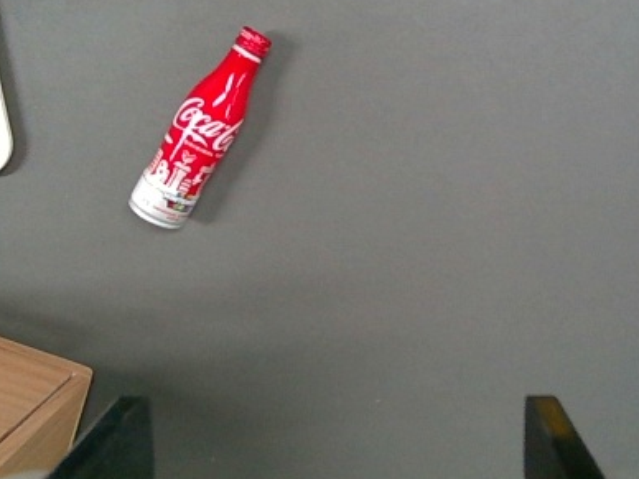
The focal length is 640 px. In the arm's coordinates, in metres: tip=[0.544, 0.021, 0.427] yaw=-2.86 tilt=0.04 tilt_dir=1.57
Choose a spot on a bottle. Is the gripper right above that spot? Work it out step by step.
Bottle: pixel (195, 130)
Spot straight below the gripper: (368, 166)
Offset right in the picture: about -0.146 m
Offset up in the picture: about 0.041 m
Picture right, in the arm's axes = (cos(yaw), sin(yaw)) = (cos(-2.86), sin(-2.86)) = (-0.961, -0.278)
Picture up, in the arm's axes = (-sin(yaw), cos(yaw)) = (0.278, -0.961)
Move = offset right * picture right + offset up * picture up = -0.146 * (-0.961, -0.278) + 0.041 * (0.278, -0.961) = (0.152, 0.001) m
Goal = tip + move = (0.544, 0.021) + (0.152, 0.001) = (0.696, 0.022) m
Length of the move = sqrt(0.152^2 + 0.001^2) = 0.152 m
Lined up (within 0.02 m)? 0.152 >= 0.02, so no
